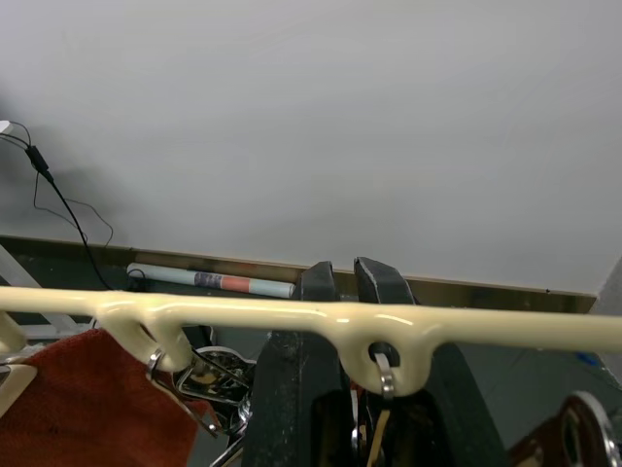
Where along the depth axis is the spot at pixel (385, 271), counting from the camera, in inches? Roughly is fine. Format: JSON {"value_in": 3}
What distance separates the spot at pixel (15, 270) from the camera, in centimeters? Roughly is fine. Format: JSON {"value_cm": 93}
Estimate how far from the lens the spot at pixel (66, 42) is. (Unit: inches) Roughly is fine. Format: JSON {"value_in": 32}
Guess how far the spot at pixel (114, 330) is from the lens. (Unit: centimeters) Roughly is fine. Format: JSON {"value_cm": 7}
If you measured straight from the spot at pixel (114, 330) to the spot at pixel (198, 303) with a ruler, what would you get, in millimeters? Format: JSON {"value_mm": 19}
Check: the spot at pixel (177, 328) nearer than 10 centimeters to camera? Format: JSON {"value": true}
